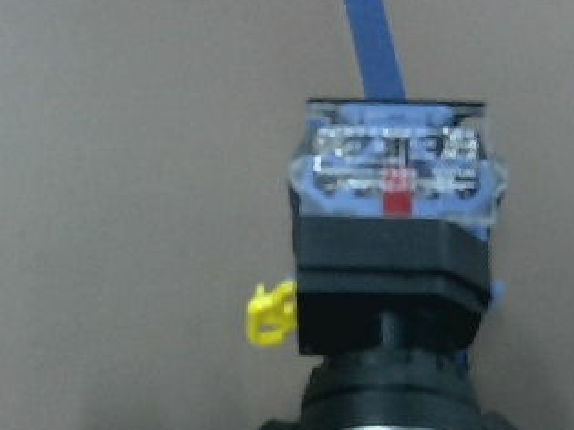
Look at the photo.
the spot at pixel (33,179) z distance from camera - 179 millimeters
camera proximity the spot at pixel (296,124) vs the spot at pixel (345,112) - the spot at pixel (345,112)
the spot at pixel (469,51) z distance from camera - 205 millimeters
